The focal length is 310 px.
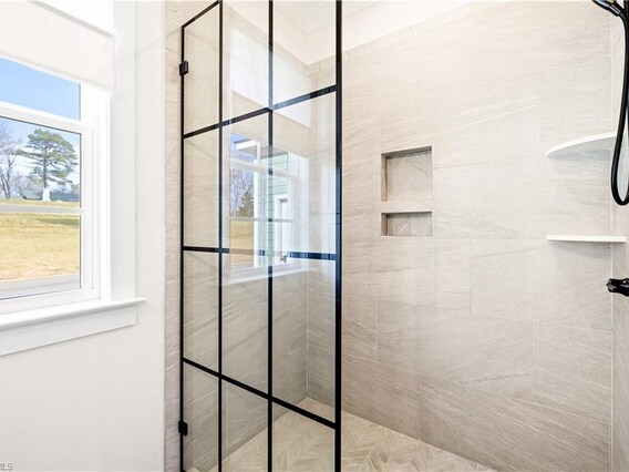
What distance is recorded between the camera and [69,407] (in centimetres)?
103

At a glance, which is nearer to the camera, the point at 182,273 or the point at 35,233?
the point at 35,233

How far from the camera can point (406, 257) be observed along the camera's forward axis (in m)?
1.70

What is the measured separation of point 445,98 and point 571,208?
776 mm

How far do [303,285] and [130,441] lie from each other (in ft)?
3.14

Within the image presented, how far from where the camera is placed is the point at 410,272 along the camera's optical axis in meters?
1.69

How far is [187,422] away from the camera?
1346 mm

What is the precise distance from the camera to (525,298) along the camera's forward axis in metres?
1.38

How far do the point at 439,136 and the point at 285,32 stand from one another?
3.10ft

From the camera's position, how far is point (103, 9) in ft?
3.59

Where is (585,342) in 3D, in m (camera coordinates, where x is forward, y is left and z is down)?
(1.25, -1.12, 0.44)

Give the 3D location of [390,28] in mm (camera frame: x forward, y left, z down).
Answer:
(1732, -430, -1176)

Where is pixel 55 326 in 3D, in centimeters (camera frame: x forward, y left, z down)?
(98, 82, 29)

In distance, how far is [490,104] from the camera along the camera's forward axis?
4.76 ft

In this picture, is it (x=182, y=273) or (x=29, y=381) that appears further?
(x=182, y=273)

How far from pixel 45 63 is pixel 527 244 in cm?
191

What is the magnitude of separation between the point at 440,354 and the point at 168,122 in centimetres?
171

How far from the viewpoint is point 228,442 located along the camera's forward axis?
47.2 inches

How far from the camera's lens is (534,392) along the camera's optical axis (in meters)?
1.36

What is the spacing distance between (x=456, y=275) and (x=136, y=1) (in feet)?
5.97

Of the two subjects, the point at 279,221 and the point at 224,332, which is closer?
the point at 279,221
